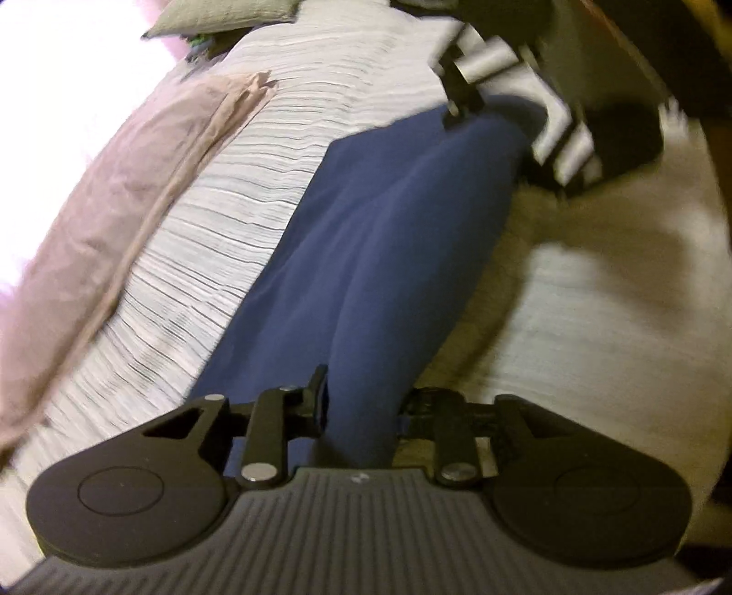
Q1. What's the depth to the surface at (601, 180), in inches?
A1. 5.9 inches

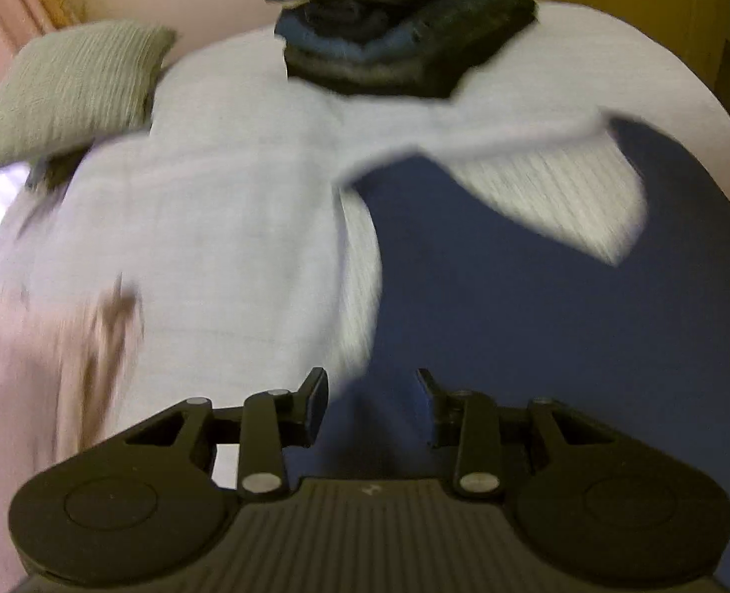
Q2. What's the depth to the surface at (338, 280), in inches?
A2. 9.4 inches

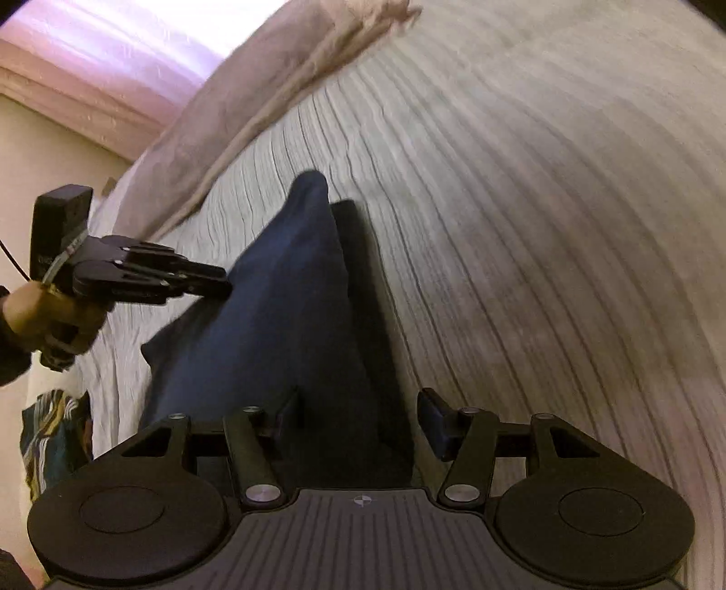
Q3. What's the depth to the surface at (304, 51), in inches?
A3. 13.4 inches

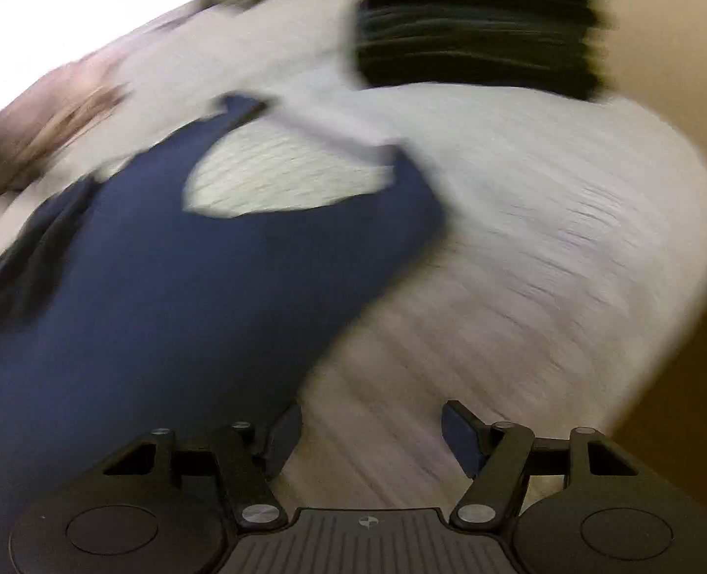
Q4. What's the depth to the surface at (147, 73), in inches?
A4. 18.7 inches

